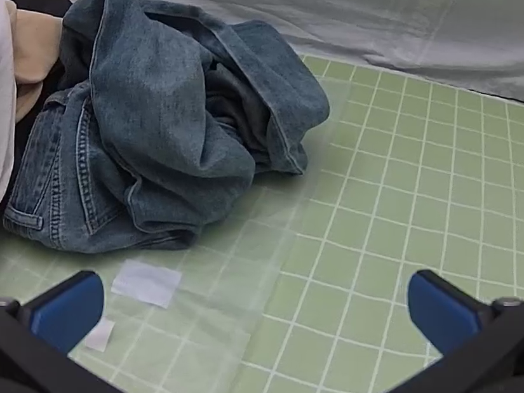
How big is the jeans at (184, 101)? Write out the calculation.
Real size ≈ 23.5 cm
Endpoints: (140, 246), (211, 16)
Apparent size = √((211 - 140)² + (246 - 16)²) = 241 px
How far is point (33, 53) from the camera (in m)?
0.47
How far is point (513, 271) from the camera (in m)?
0.40
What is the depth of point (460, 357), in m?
0.07
